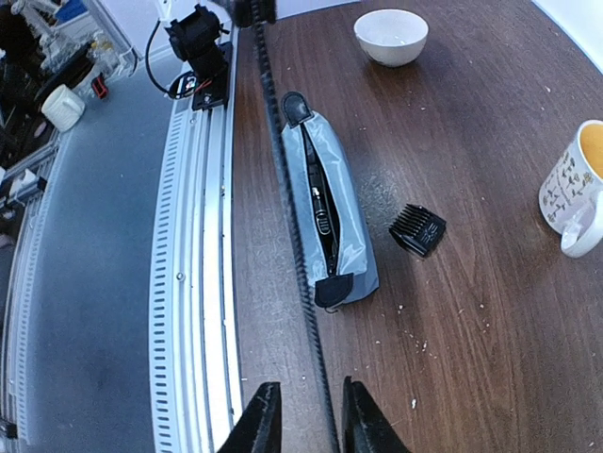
Input: In terms of depth, which comes first from the camera: the small black block @ (417, 229) or the grey pouch @ (325, 217)?
Output: grey pouch
Input: depth of the metal rail @ (193, 283)
I need it in m. Number only.
Output: 0.386
Input: Say how far the metal rail @ (193, 283) is from the grey pouch @ (325, 217). I need it in m. Number only.
Output: 0.203
Input: Looking at this photo, what's the depth of the spot at pixel (427, 393) (m)? Number only.
Output: 0.278
Input: Depth reading at the spot at pixel (114, 335) (m)? Number only.
Output: 0.379
Input: closer to camera: the spot at pixel (119, 304) or the spot at pixel (138, 423)?
Output: spot at pixel (138, 423)
Input: What distance is the spot at pixel (59, 423) from the camera at (m)? Number only.
Output: 0.334
